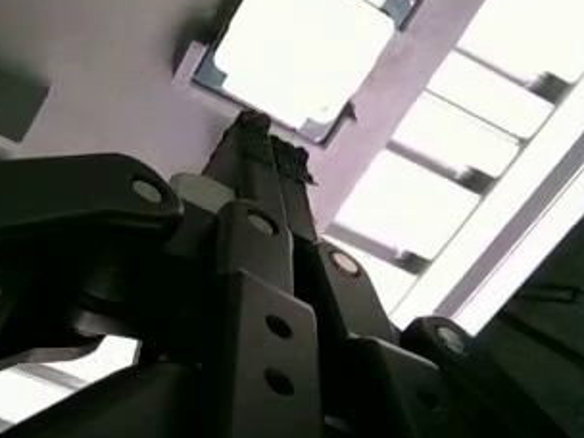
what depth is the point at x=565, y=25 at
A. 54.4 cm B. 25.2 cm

B

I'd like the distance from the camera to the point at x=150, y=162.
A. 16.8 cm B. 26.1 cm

B

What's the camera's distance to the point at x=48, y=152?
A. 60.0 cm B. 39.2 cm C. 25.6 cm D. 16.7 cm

C

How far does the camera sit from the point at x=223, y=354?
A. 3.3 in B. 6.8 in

A

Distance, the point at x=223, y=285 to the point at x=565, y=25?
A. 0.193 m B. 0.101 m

A

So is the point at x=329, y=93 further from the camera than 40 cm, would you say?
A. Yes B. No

B

